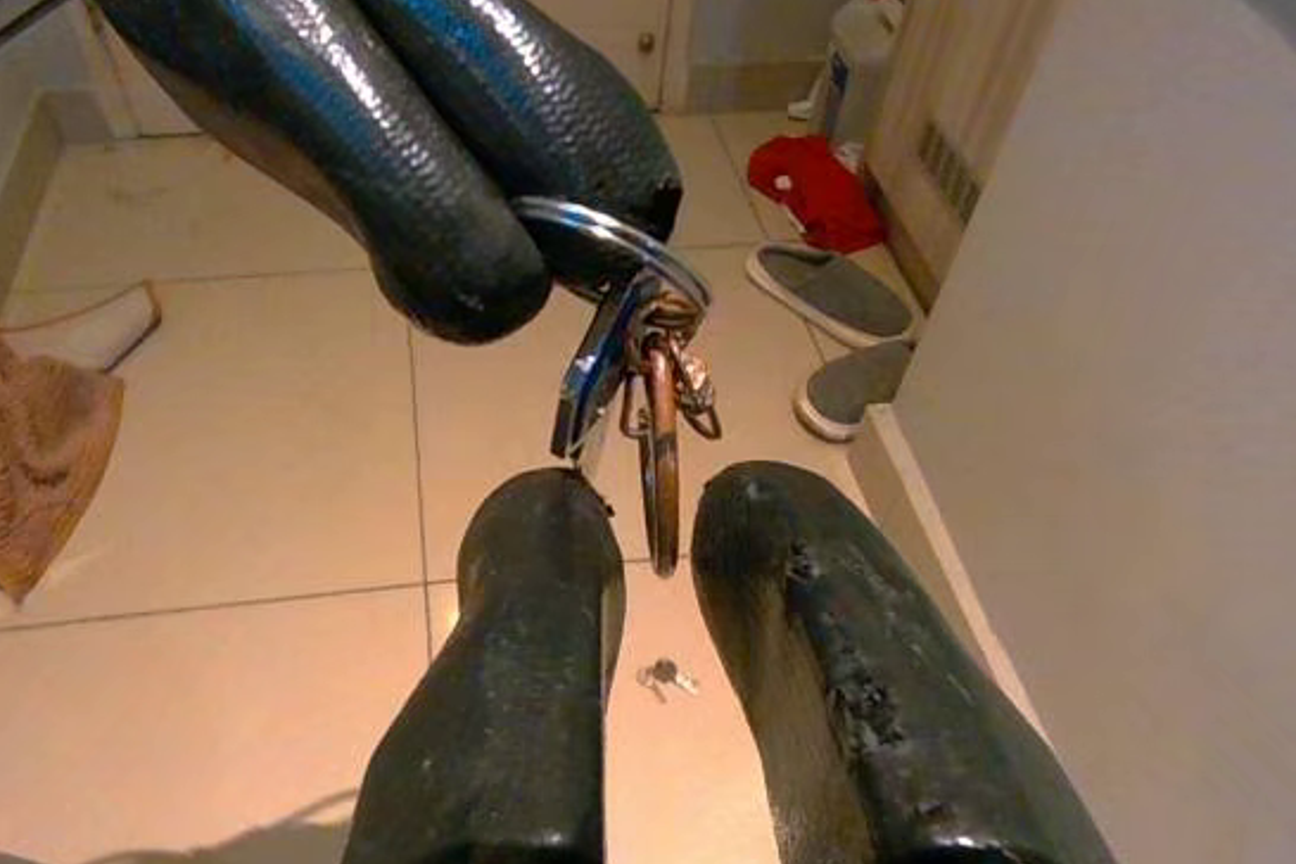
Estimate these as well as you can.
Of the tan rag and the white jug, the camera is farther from the white jug.
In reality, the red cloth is 0.10m wide.
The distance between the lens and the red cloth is 1.26m.
